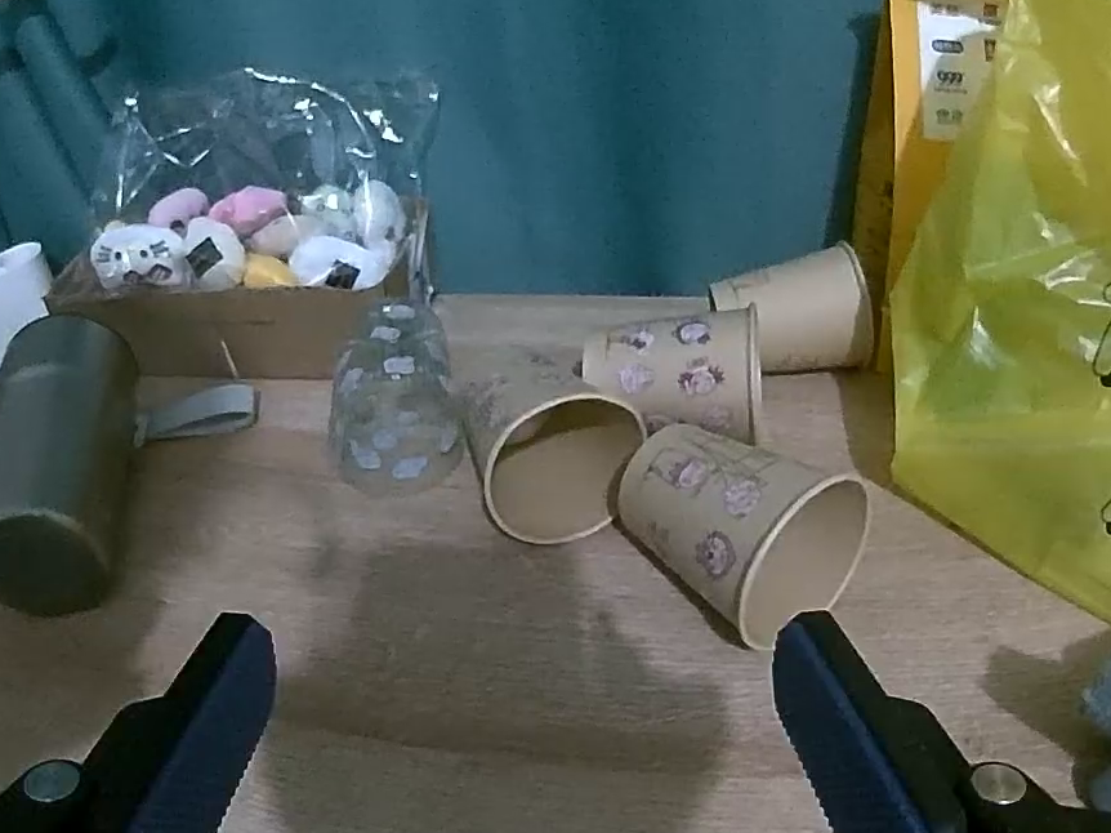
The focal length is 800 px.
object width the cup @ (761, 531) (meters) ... 0.060
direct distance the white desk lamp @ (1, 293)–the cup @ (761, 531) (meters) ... 0.554
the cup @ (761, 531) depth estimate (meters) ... 0.255
